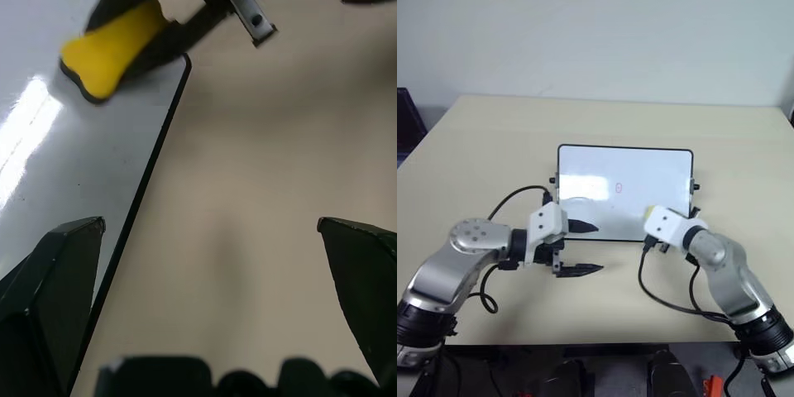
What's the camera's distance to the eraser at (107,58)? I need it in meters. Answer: That's 0.173 meters.
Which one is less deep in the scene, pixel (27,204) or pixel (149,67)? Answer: I'd say pixel (27,204).
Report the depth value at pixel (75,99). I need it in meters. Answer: Depth: 0.171 meters.
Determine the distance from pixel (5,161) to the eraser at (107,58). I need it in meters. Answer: Somewhere around 0.077 meters.
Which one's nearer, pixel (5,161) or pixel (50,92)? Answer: Pixel (5,161), it seems.
